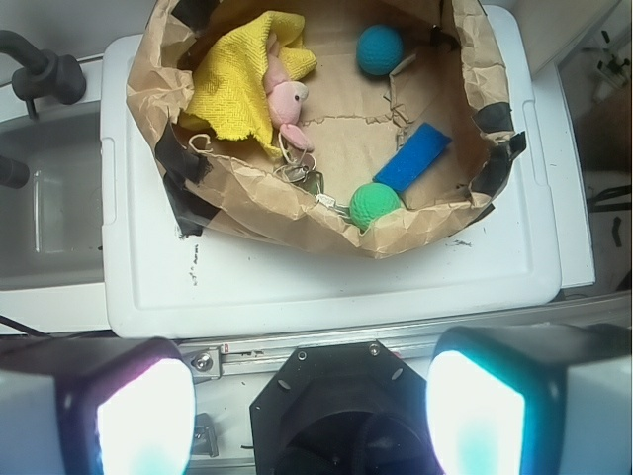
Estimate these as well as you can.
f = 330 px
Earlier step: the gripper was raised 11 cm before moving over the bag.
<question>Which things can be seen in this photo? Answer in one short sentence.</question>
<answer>There is an open paper bag holding a yellow cloth, a pink soft toy, two balls, a blue block and a keychain, with a white lid under it and a sink and faucet to the left.</answer>
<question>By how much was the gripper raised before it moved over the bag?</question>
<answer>The gripper was raised 11 cm.</answer>
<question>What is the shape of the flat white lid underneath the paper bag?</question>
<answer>Rectangular with rounded corners</answer>
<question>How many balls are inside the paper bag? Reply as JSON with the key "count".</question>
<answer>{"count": 2}</answer>
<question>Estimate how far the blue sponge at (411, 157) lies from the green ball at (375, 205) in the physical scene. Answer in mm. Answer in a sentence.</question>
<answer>The blue sponge at (411, 157) lies at a distance from the green ball at (375, 205) of about 58 millimetres.</answer>
